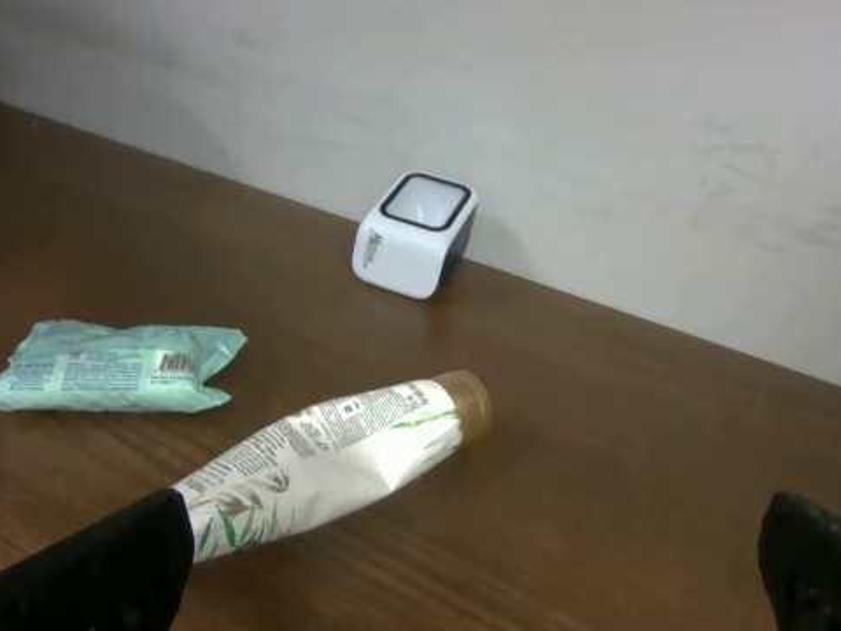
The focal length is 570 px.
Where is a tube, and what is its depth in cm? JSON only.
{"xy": [330, 458], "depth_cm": 29.4}
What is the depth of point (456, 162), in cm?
63.2
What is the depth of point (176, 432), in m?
0.339
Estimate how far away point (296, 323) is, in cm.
47.4
